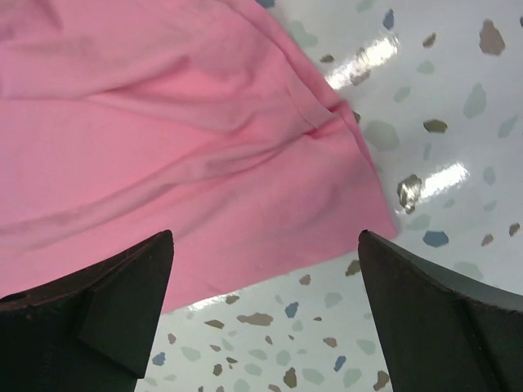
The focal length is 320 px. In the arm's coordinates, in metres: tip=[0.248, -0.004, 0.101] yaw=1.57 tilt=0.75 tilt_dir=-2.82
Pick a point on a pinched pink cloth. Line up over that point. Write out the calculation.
Pinched pink cloth: at (178, 116)
Spot straight below the gripper: (301, 204)
Error right in the picture ≈ -0.096 m
Error up in the picture ≈ 0.064 m
Picture right, in the arm's axes = (cos(yaw), sin(yaw)) = (cos(1.57), sin(1.57)) = (0.001, 1.000)
Picture up, in the arm's axes = (-sin(yaw), cos(yaw)) = (-1.000, 0.001)
Move = error right × picture right + error up × picture up = -0.096 × (0.001, 1.000) + 0.064 × (-1.000, 0.001) = (-0.064, -0.096) m
New position = tip + move = (0.248, -0.004) + (-0.064, -0.096) = (0.184, -0.100) m
Distance to move = √((-0.064)² + (-0.096)²) = 0.115 m
Already lined up (within 0.02 m)? 0.115 ≥ 0.02, so no
